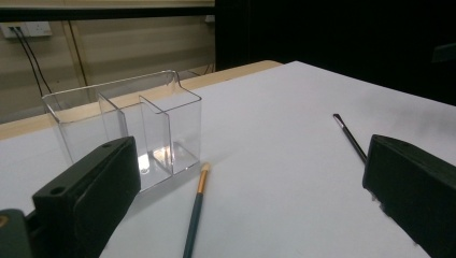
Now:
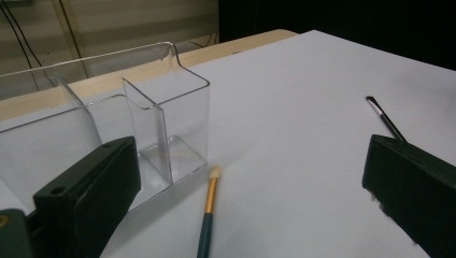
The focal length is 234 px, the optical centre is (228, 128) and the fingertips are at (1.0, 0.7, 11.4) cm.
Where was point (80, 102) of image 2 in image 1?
[114, 107]
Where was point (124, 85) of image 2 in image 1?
[140, 100]
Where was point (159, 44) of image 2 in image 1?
[165, 72]
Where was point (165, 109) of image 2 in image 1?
[169, 114]
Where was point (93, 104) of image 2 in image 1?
[123, 108]
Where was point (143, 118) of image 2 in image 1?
[154, 121]
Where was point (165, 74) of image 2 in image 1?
[169, 95]
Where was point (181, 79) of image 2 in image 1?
[181, 96]
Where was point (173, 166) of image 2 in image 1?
[173, 160]
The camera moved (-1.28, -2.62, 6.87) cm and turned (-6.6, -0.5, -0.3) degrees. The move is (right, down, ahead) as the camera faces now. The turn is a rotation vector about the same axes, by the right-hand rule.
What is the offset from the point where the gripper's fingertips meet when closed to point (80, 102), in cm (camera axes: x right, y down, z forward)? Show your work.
Same point in image 1: (114, 107)
Lens distortion: small
Without the rotation = (114, 107) rotated by (6.6, 0.5, 0.3) degrees = (115, 79)
Shift in x = 115 - 80 = 35 px
Pixels from centre = 115 - 228 = -113 px
Depth = (focal length * move right - pixels from centre * move ahead) / shift = (234 * (-1.28) - (-113) * 6.87) / 35 = (-299.52 - (-776.31)) / 35 = 476.79 / 35 = 13.6 cm
Right of the camera = (x - centre x) * depth / focal length = (80 - 228) * 13.6 / 234 = -8.6 cm
Down from the camera = (y - centre y) * depth / focal length = (102 - 128) * 13.6 / 234 = -1.5 cm
Offset = (right, down, depth) - fingertips = (-8.6, -1.5, 13.6) - (1.0, 0.7, 11.4) = (-9.6, -2.2, 2.2) cm
Between the fingers? no
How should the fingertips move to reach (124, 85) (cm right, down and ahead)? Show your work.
Same point in image 1: (140, 100)
Lens distortion: small
Without the rotation = (140, 100) rotated by (6.6, 0.5, 0.3) degrees = (141, 72)
Shift in x = 141 - 124 = 17 px
Pixels from centre = 141 - 228 = -87 px
Depth = (focal length * move right - pixels from centre * move ahead) / shift = (234 * (-1.28) - (-87) * 6.87) / 17 = (-299.52 - (-597.69)) / 17 = 298.17 / 17 = 17.5 cm
Right of the camera = (x - centre x) * depth / focal length = (124 - 228) * 17.5 / 234 = -7.8 cm
Down from the camera = (y - centre y) * depth / focal length = (85 - 128) * 17.5 / 234 = -3.2 cm
Offset = (right, down, depth) - fingertips = (-7.8, -3.2, 17.5) - (1.0, 0.7, 11.4) = (-8.8, -3.9, 6.1) cm
Between the fingers? no
